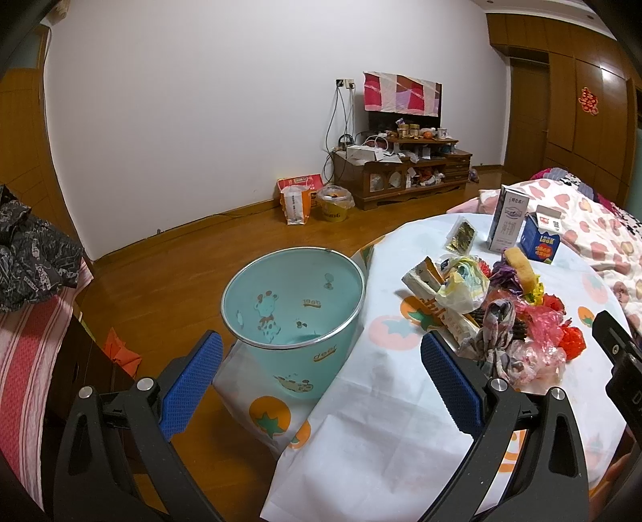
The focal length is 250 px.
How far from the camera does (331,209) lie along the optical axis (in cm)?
174.9

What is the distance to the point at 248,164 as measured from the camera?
182.9 centimetres

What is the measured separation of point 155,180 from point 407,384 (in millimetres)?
2066

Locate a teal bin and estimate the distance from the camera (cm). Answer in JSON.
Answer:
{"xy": [293, 305], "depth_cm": 52.3}

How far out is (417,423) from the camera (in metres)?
0.191

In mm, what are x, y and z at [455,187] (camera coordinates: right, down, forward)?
(1465, -835, 2326)

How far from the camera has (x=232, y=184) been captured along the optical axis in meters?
1.865

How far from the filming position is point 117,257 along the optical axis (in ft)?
5.342

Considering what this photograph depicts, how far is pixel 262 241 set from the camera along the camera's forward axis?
1.691 m

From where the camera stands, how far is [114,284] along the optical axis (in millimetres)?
1366

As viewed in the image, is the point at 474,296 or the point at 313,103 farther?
the point at 313,103

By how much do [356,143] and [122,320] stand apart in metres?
2.314

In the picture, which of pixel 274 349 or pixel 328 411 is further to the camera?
pixel 274 349

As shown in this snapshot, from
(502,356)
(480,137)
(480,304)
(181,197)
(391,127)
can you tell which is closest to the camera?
(502,356)

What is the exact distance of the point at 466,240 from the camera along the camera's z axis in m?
0.420

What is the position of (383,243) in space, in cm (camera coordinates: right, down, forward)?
(11.5, -3.7, 44.7)

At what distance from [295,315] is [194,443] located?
0.683 m

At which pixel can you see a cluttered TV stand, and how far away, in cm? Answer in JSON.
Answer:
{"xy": [401, 173], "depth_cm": 193.7}

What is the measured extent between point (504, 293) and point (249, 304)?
417 mm
